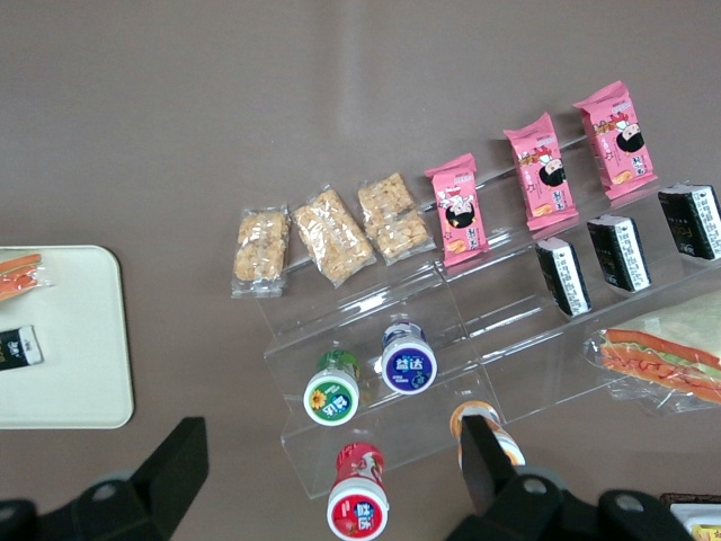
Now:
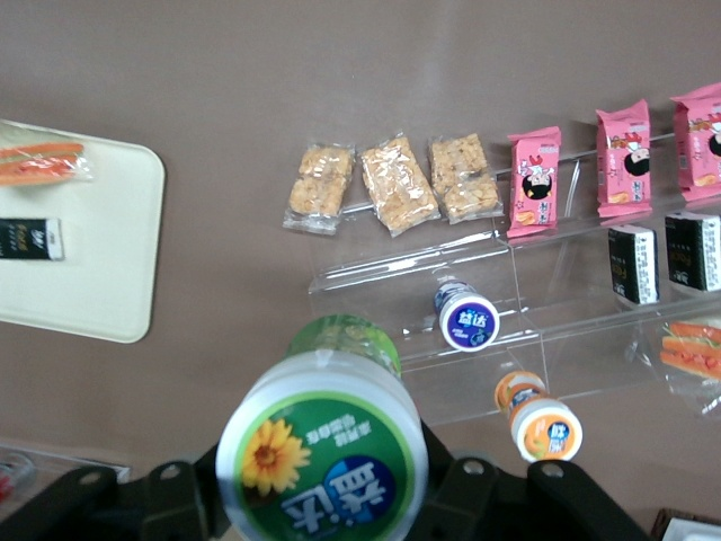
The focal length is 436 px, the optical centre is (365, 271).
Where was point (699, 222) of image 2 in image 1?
[611, 228]
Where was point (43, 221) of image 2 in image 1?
[16, 331]
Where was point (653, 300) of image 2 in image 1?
[585, 309]
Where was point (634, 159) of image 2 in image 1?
[549, 171]
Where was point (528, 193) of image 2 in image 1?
[454, 223]
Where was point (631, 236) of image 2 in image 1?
[550, 253]
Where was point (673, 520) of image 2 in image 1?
[673, 504]
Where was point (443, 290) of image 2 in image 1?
[387, 333]
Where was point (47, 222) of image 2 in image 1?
[20, 331]
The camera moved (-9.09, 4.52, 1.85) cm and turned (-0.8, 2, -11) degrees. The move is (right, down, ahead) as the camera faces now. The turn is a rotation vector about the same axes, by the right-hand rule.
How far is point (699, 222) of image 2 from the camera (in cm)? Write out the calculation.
Match in image 1: (611, 228)
Lens distortion: small
With the camera's turn undone = (611, 228) rotated by (0.8, -2, 11) degrees = (596, 268)
Disparity in x = 596 − 699 = -103 px
Pixels from centre = 596 − 365 = 231 px
Depth = (focal length × move right − pixels from centre × move ahead) / disparity = (436 × (-9.09) − 231 × 1.85) / (-103) = (-3963.24 − 427.35) / (-103) = -4390.59 / (-103) = 42.6 cm
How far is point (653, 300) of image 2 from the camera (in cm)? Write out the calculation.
Match in image 1: (585, 309)
Lens distortion: small
With the camera's turn undone = (585, 309) rotated by (0.8, -2, 11) degrees = (556, 341)
Disparity in x = 556 − 653 = -97 px
Pixels from centre = 556 − 365 = 191 px
Depth = (focal length × move right − pixels from centre × move ahead) / disparity = (436 × (-9.09) − 191 × 1.85) / (-97) = (-3963.24 − 353.35) / (-97) = -4316.59 / (-97) = 44.5 cm
